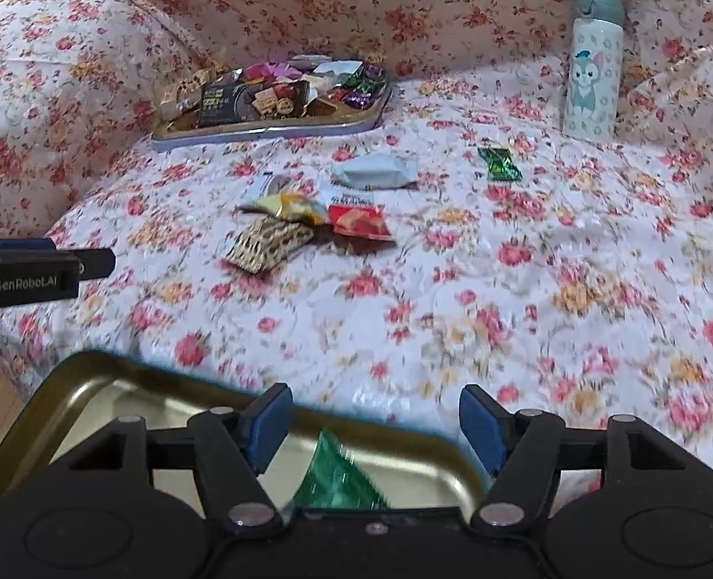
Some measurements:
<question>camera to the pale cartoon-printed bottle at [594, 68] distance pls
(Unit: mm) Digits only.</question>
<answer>381</answer>
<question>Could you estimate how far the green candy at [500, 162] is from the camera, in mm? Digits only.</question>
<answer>379</answer>
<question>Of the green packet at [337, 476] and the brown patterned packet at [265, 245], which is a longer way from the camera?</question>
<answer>brown patterned packet</answer>
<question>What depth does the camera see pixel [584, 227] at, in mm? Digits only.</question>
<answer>300</answer>
